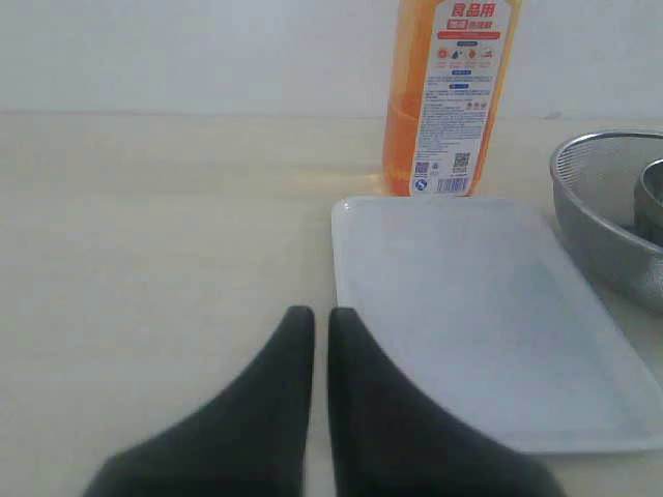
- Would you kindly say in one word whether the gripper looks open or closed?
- Closed
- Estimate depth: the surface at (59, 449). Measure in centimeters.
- ~27.6 centimetres
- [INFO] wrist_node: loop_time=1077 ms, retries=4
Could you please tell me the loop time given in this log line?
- The loop time is 1077 ms.
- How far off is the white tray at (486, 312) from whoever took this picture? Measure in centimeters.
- ~36.7 centimetres
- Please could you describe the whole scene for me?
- Two dark, blurry gripper fingers reach in from the bottom of the view over a pale tabletop. A shallow white tray lies on the right, with an orange bottle bearing a white label with Chinese text standing behind it. At the right edge is a grey, round, basket-like container with something dark in it, and the wall behind is white.
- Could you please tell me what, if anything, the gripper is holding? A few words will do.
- Nothing at all
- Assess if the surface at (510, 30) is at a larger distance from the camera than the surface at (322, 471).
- yes
